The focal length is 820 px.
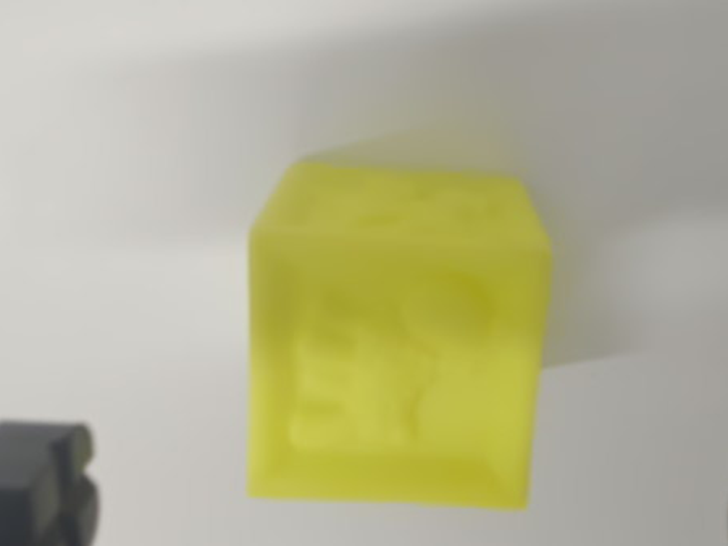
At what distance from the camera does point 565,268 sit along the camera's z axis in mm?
196

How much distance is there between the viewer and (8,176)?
0.198m

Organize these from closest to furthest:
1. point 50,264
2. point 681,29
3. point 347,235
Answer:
point 347,235
point 681,29
point 50,264

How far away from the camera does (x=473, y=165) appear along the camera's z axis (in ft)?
0.621

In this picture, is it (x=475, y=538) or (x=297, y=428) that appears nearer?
(x=297, y=428)

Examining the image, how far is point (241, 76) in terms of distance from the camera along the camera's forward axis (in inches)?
7.34

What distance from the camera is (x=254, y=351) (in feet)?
0.500

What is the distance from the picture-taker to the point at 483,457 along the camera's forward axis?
15.7 cm

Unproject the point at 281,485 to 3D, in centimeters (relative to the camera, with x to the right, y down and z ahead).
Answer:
(-1.5, 4.0, 15.8)

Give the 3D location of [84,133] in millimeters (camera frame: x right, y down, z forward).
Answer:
(-64, -32, 193)

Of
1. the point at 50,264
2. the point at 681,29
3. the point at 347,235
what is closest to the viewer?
the point at 347,235

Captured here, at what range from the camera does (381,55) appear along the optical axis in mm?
183

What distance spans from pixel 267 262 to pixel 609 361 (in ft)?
0.327

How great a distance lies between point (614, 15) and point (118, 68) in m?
0.112

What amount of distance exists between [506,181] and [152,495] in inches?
4.91

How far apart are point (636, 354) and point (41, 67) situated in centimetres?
15.6

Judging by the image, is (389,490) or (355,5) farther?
(355,5)

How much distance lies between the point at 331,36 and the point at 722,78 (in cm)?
8.9

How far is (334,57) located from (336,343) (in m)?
0.069

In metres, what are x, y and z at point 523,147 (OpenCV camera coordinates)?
(0.037, -0.029, 0.187)

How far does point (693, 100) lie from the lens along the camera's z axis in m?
0.181

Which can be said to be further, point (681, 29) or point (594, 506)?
point (594, 506)

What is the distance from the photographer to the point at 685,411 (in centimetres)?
20.6
